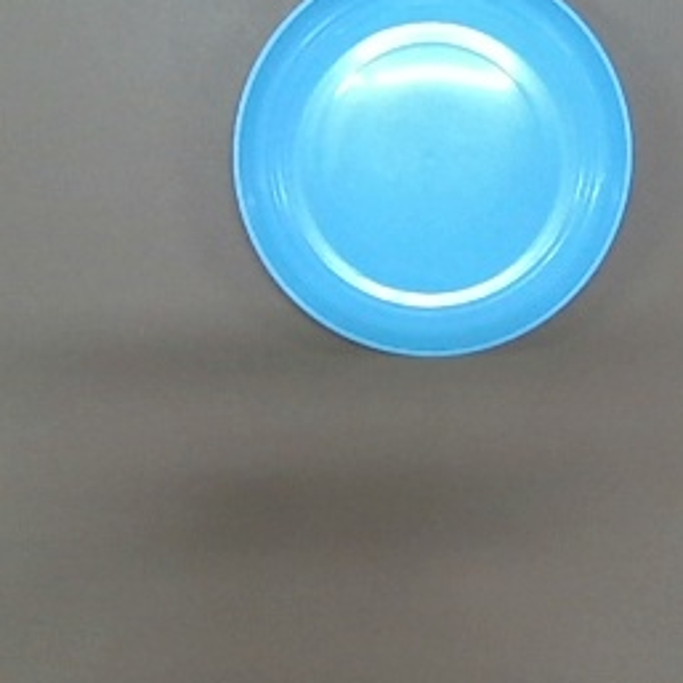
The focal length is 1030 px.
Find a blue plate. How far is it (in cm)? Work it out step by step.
Location: (434, 126)
Endpoints: (235, 155), (631, 155)
Size in pixels = 631 - 235 = 396 px
True size ~ 19.8 cm
Distance from the camera = focal length * true size / size in pixels = 1030 * 19.8 / 396 = 51.5 cm
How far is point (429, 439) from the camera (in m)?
0.565
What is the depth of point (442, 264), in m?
0.541
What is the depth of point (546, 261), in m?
0.536
